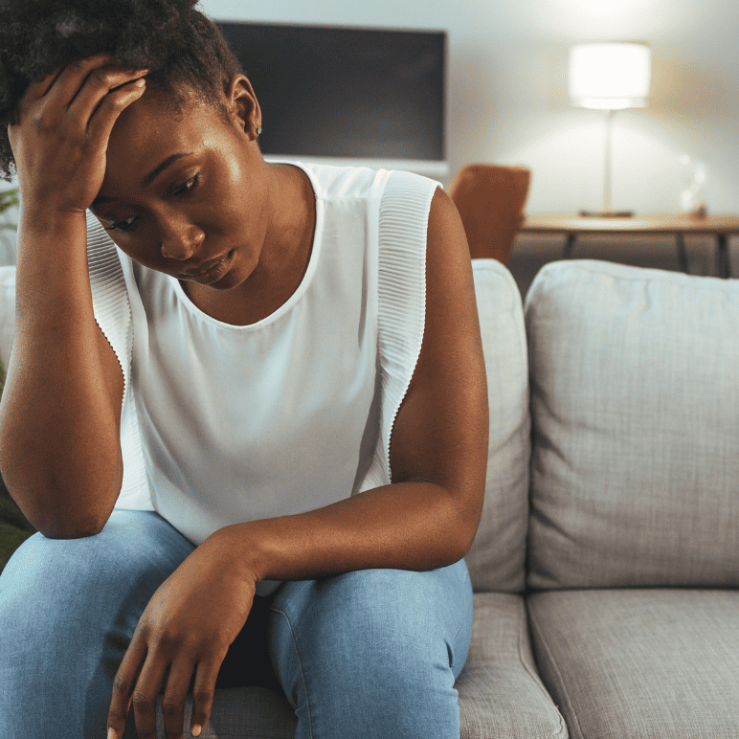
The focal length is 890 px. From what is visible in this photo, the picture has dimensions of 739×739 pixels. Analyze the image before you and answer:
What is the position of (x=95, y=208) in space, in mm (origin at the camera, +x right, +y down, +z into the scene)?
(-237, -140, 763)

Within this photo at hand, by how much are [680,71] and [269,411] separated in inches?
132

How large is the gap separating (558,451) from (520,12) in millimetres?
2903

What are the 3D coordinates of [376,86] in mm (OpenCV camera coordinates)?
(28, -1106, 3425)

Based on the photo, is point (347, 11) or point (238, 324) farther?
point (347, 11)

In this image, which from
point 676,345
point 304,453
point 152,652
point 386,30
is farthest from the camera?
point 386,30

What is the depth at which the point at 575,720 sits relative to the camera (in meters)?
0.91

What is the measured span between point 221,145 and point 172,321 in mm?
241

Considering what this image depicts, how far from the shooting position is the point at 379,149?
3.47 metres

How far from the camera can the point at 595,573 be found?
1.19m

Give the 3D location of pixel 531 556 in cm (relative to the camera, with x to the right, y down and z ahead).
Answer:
(22, 25, 123)

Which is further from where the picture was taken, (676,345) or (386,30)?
(386,30)

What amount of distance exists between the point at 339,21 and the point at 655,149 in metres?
1.43

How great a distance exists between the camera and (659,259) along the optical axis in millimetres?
3844

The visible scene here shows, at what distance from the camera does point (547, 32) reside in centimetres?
364

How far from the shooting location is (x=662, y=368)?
1198mm

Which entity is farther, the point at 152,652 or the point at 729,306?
the point at 729,306

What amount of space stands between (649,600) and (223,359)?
0.63m

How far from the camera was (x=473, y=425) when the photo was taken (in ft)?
2.75

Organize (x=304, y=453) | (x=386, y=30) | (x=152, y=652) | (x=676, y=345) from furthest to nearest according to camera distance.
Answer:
1. (x=386, y=30)
2. (x=676, y=345)
3. (x=304, y=453)
4. (x=152, y=652)

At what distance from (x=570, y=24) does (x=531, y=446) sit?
290 centimetres

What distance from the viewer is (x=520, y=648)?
40.9 inches

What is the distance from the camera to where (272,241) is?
89 centimetres
